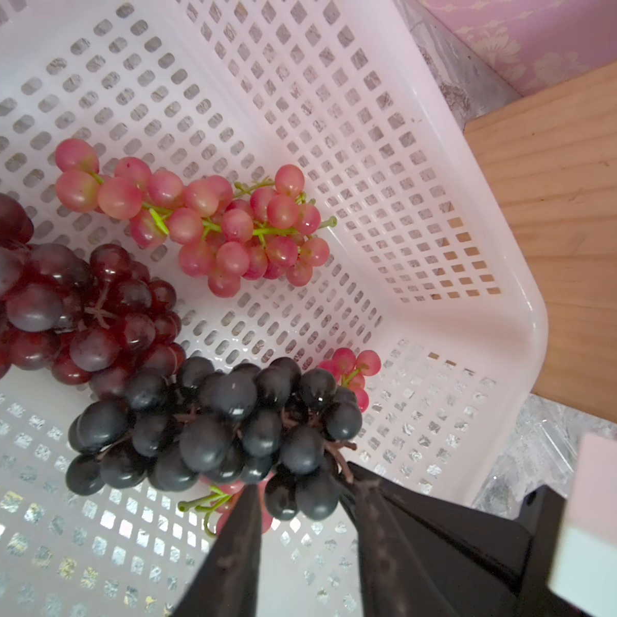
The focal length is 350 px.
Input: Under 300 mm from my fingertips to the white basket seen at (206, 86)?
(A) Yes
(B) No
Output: (A)
